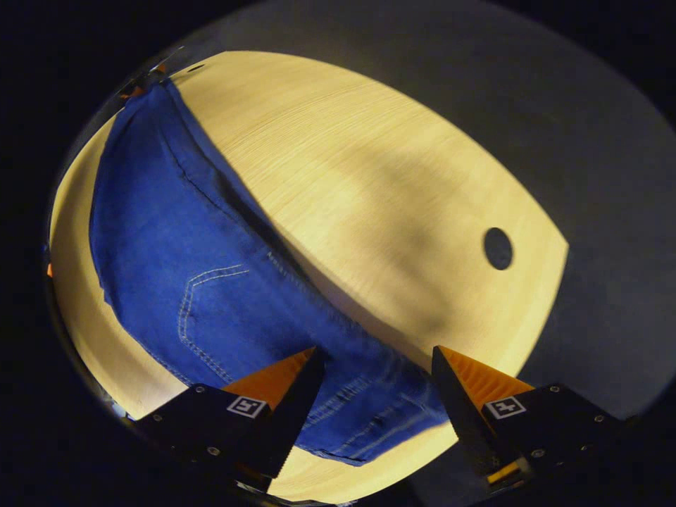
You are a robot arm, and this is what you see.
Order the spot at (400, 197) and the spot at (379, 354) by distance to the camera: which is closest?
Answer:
The spot at (379, 354)
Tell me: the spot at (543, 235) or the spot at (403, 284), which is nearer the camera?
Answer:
The spot at (403, 284)
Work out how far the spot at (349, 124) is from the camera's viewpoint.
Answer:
Approx. 7.6 inches
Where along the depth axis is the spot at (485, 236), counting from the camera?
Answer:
Approx. 7.1 inches
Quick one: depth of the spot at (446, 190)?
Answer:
Approx. 7.3 inches
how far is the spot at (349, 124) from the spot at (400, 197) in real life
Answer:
Approx. 4.1 inches
